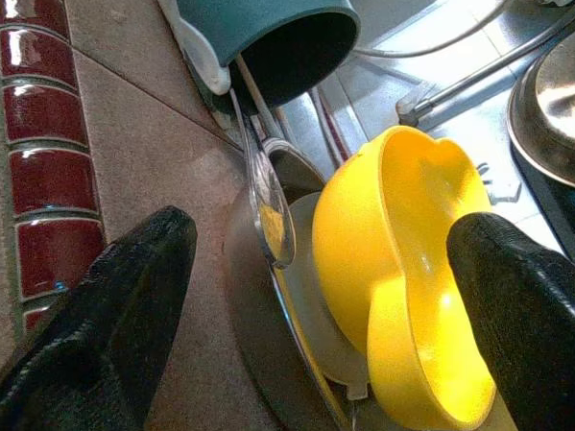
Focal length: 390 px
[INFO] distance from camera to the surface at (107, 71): 14cm
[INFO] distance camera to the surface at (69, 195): 10cm
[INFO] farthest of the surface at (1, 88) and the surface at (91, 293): the surface at (1, 88)
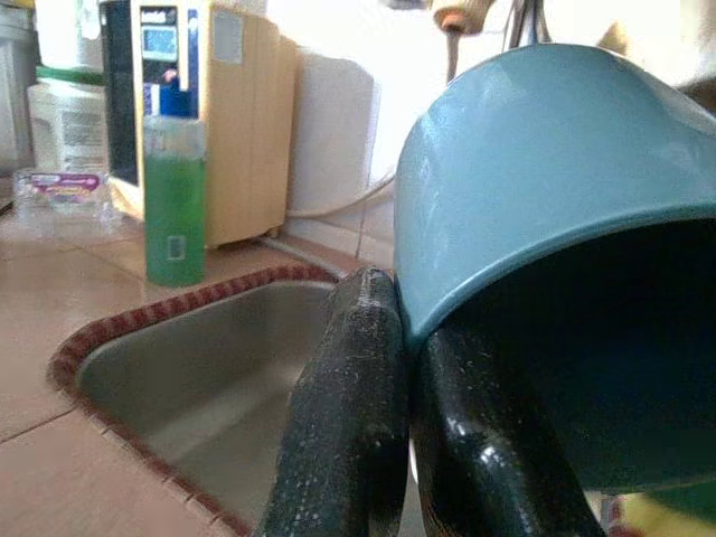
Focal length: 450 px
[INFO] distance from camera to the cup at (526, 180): 6cm
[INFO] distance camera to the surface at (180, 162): 44cm
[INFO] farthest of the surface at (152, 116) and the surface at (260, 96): the surface at (260, 96)
